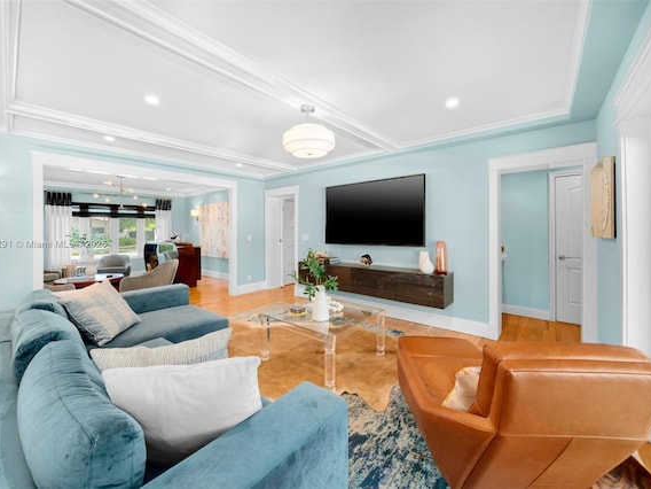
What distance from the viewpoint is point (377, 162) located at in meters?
4.33

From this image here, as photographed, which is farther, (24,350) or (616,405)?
(24,350)

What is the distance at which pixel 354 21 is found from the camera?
1.67 metres

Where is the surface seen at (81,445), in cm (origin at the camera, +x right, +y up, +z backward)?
(-55, -46, -66)

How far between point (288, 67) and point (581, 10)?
1.71 meters

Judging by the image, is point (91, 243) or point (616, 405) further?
point (91, 243)

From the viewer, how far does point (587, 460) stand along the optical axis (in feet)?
3.32

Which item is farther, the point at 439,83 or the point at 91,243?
the point at 91,243

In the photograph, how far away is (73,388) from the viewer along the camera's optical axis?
882mm

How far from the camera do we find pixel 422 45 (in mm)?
1867

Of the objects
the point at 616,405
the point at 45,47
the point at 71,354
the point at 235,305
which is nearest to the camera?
the point at 616,405

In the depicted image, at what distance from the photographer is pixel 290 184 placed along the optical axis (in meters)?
5.63

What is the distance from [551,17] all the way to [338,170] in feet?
11.1

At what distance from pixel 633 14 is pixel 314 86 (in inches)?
73.8

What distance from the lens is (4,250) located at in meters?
3.27

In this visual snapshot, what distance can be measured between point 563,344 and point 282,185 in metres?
5.34

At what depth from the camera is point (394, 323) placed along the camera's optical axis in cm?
392

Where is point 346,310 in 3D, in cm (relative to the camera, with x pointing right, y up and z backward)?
(22, -68, -300)

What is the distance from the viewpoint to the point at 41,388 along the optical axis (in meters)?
0.90

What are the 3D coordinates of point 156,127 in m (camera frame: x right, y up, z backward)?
(-1.93, 1.33, -3.31)

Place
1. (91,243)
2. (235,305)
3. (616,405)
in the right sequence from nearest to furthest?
1. (616,405)
2. (235,305)
3. (91,243)

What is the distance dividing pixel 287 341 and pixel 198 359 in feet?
6.79

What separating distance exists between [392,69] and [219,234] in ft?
20.1
